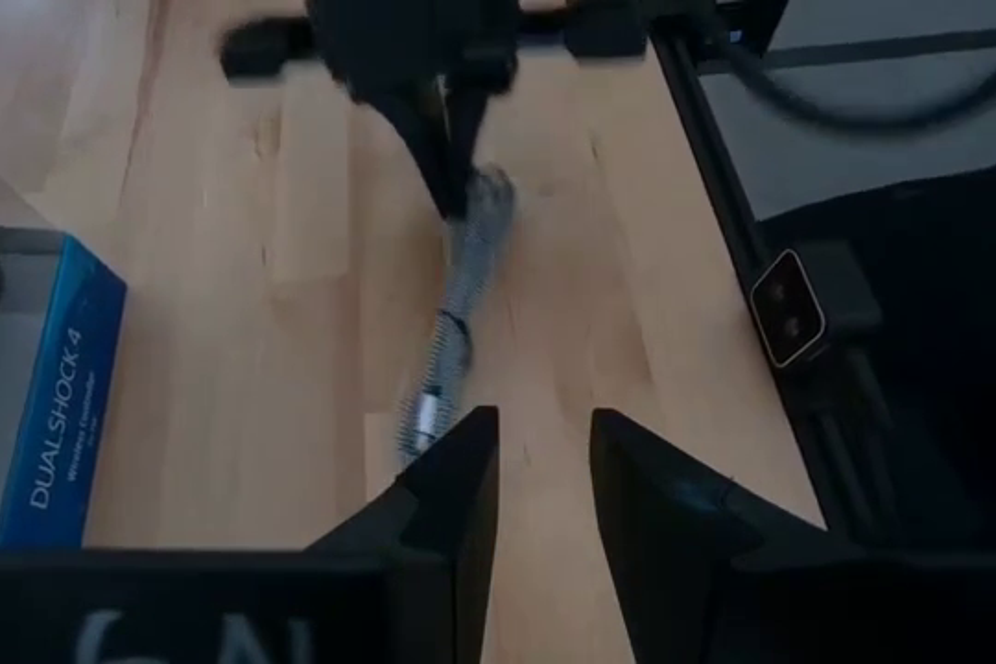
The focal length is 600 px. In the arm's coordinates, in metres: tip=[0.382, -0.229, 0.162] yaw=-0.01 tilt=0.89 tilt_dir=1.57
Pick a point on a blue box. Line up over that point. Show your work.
Blue box: at (11, 380)
Where the gripper would land: (526, 588)
Gap right in the picture ≈ -0.210 m
Gap up in the picture ≈ 0.068 m
Picture right, in the arm's axes = (cos(yaw), sin(yaw)) = (cos(-0.01), sin(-0.01)) = (1.000, -0.010)
Picture up, in the arm's axes = (-sin(yaw), cos(yaw)) = (0.010, 1.000)
Move = gap right * picture right + gap up * picture up = -0.210 * (1.000, -0.010) + 0.068 * (0.010, 1.000) = (-0.209, 0.070) m
Goal = tip + move = (0.382, -0.229) + (-0.209, 0.070) = (0.173, -0.159) m
Distance to move = sqrt((-0.209)^2 + 0.070^2) = 0.220 m
Lined up before moving (within 0.02 m)? 0.220 >= 0.02, so no
